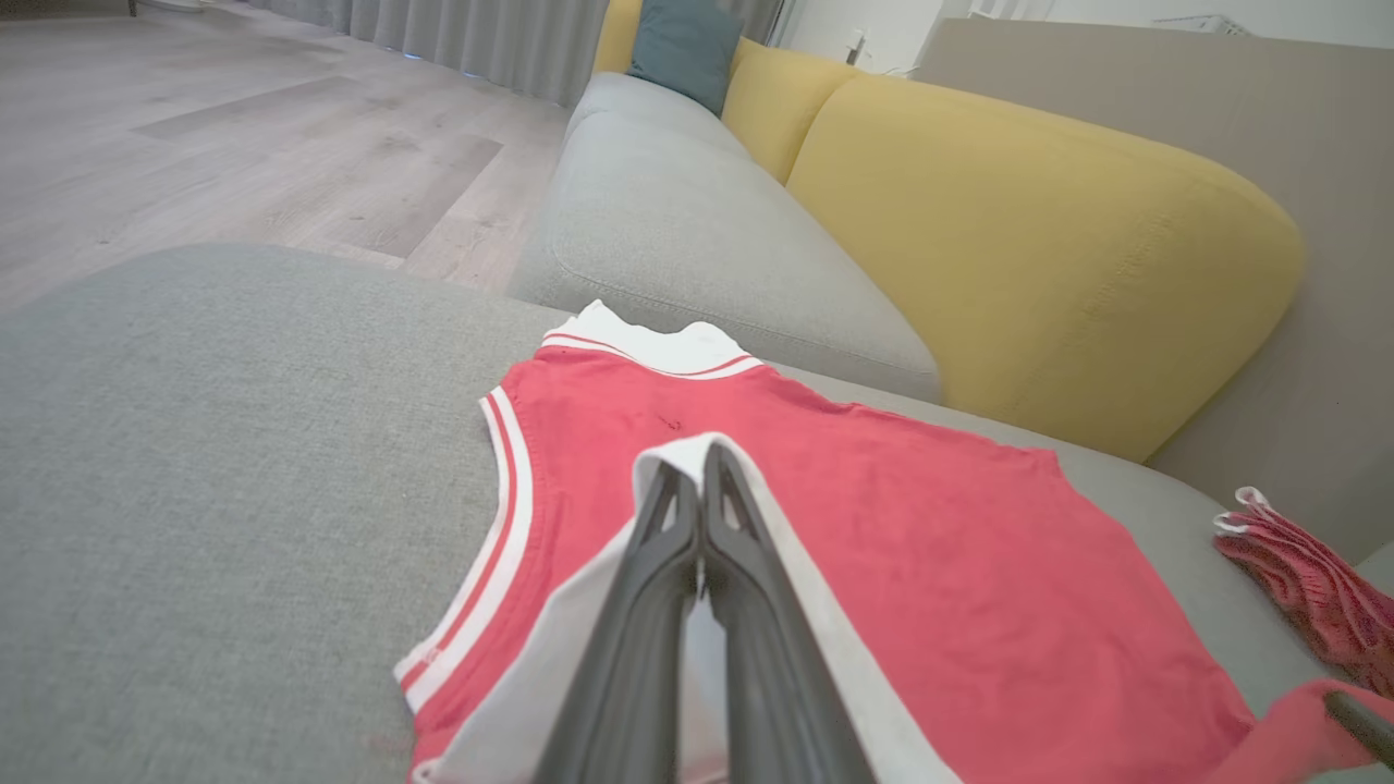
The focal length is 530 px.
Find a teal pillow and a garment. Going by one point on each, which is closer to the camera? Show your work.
Teal pillow: pixel (689, 31), depth ~ 227.2 cm
Garment: pixel (1018, 633), depth ~ 26.5 cm
Compare the depths: 26.5 < 227.2
Closer to the camera: garment
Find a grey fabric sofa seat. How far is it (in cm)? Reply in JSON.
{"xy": [675, 235], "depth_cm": 66.4}
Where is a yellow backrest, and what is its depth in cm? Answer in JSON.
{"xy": [1081, 257], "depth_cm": 60.7}
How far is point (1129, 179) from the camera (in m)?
0.59
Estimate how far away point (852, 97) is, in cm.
125.7
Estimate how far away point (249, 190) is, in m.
1.13
